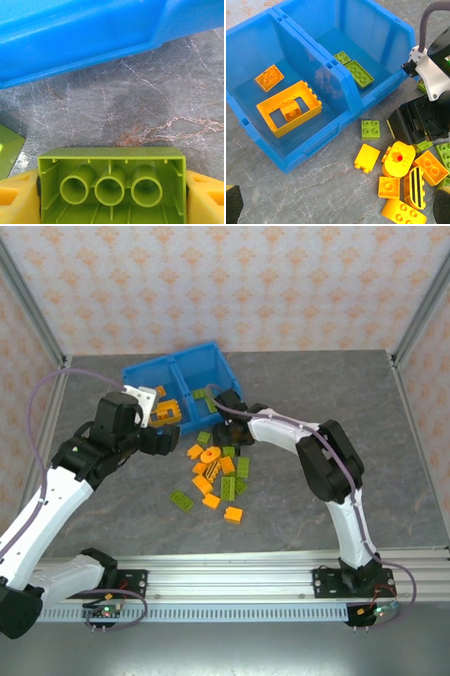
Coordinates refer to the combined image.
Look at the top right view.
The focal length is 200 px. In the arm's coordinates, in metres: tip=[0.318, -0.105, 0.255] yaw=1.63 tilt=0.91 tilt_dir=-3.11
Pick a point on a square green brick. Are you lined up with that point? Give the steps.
Square green brick: pixel (371, 128)
Spot straight below the gripper: (334, 211)
Gap right in the picture ≈ 0.065 m
Gap up in the picture ≈ 0.133 m
Picture right, in the arm's axes = (cos(yaw), sin(yaw)) = (cos(1.63), sin(1.63)) = (-0.059, 0.998)
Picture up, in the arm's axes = (-sin(yaw), cos(yaw)) = (-0.998, -0.059)
Move = gap right × picture right + gap up × picture up = 0.065 × (-0.059, 0.998) + 0.133 × (-0.998, -0.059) = (-0.137, 0.057) m
Target = tip + move = (0.318, -0.105) + (-0.137, 0.057) = (0.181, -0.048) m
Length of the move = √((-0.137)² + 0.057²) = 0.148 m
Lined up (within 0.02 m)? 0.148 ≥ 0.02, so no
